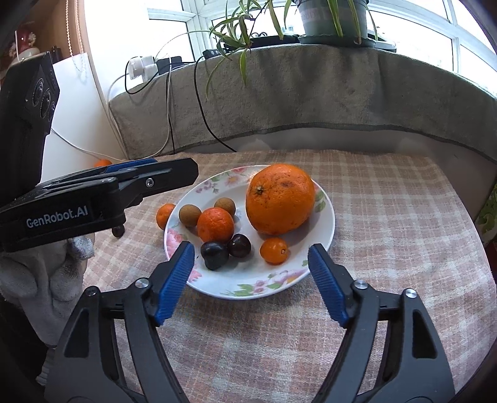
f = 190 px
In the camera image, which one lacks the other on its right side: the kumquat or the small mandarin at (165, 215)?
the kumquat
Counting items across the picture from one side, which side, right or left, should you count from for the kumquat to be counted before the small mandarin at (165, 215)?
right
